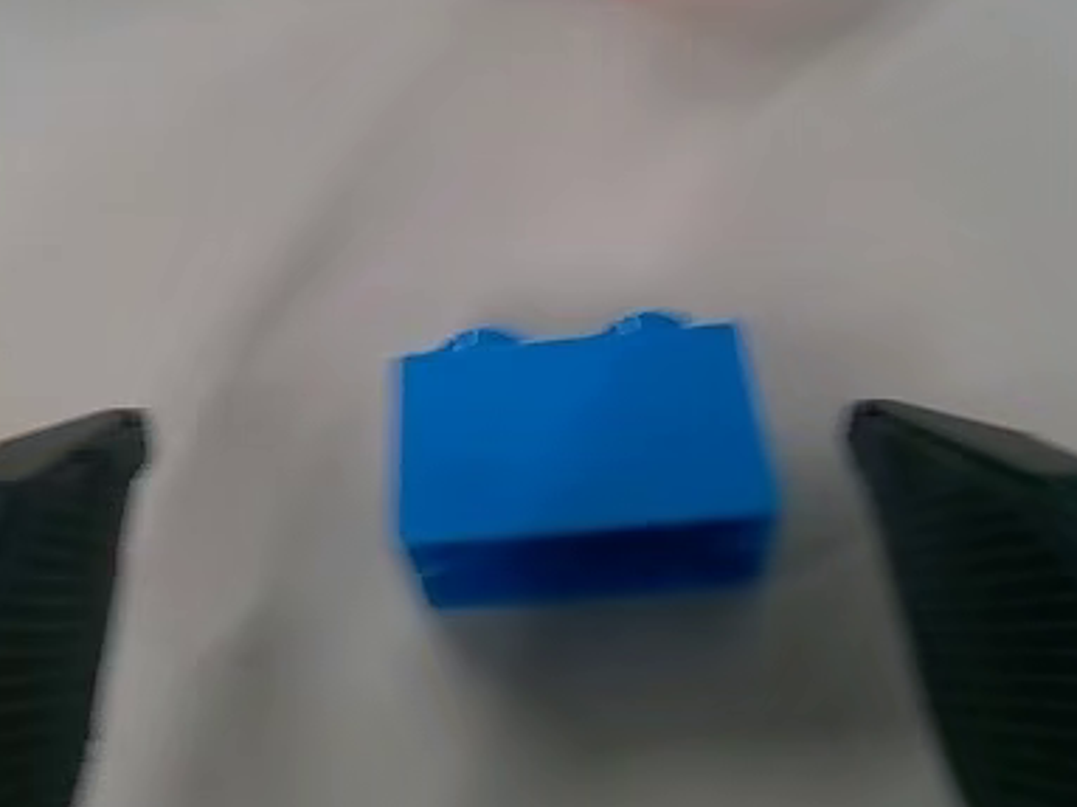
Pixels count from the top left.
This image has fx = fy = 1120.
What does the blue block measure across? Tell me briefly.
Answer: Roughly 1.2 inches.
